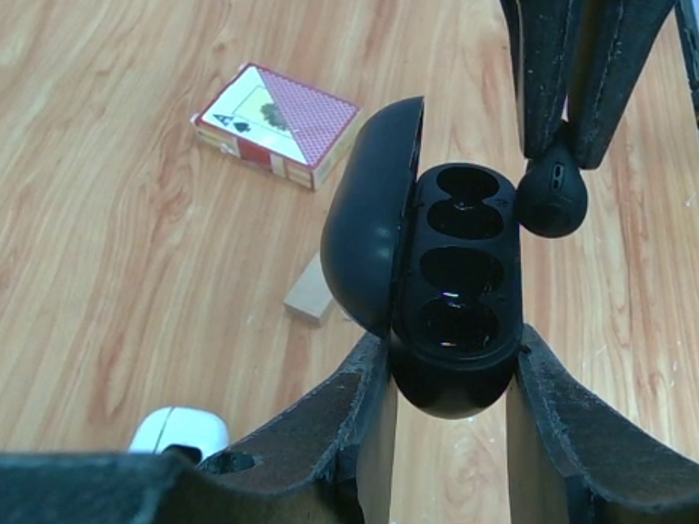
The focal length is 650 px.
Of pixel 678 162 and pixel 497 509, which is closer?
pixel 497 509

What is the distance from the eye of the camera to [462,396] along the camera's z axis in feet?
0.370

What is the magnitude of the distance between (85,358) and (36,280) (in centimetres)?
6.3

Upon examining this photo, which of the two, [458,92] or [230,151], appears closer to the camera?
[230,151]

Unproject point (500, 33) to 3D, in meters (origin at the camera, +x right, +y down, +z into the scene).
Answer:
(0.124, -0.187, 0.521)

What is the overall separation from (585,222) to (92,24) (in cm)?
39.7

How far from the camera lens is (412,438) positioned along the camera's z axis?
352mm

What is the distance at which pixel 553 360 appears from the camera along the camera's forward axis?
0.384 ft

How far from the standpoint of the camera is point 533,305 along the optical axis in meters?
0.390

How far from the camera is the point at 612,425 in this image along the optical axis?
86 mm

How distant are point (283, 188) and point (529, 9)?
348 mm

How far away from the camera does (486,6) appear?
0.538 m

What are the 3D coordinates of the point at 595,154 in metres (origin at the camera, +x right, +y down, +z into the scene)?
(0.050, -0.022, 0.127)

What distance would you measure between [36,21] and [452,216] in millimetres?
498

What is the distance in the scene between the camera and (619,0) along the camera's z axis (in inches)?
3.84

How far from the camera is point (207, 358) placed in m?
0.383

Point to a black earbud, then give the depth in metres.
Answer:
(550, 197), 0.130 metres

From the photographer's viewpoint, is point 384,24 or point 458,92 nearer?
point 458,92
